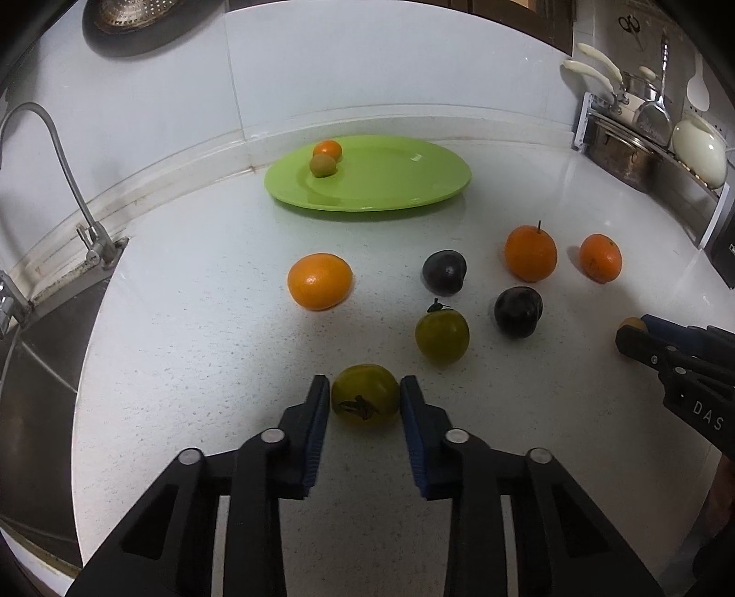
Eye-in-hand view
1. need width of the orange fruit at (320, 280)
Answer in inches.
That'd be about 1.4 inches.
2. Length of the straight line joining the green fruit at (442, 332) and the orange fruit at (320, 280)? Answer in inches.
Roughly 2.7 inches in a straight line.
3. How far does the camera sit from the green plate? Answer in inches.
That's 11.2 inches.
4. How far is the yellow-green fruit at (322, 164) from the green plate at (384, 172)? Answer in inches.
Around 2.7 inches, point to point.
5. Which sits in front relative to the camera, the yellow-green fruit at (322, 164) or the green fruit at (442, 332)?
The green fruit, it seems.
